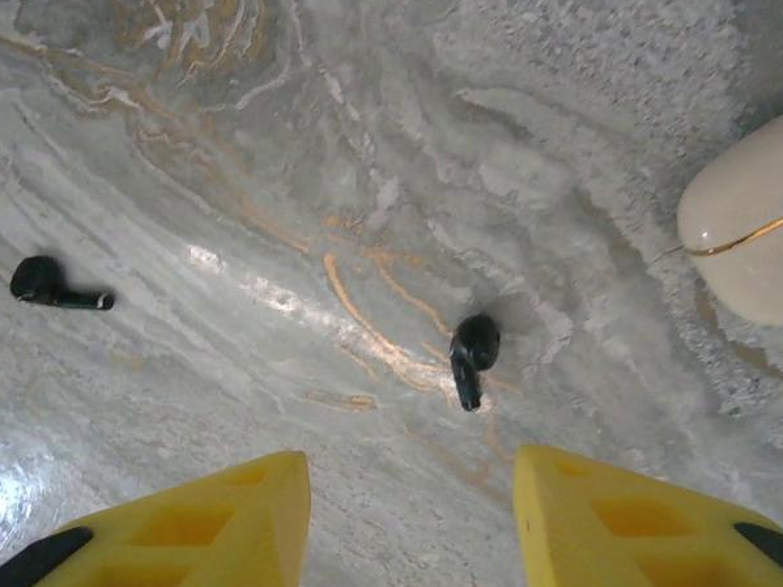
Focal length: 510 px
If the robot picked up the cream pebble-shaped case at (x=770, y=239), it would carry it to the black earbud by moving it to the left in the frame.
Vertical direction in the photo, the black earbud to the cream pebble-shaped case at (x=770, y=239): up.
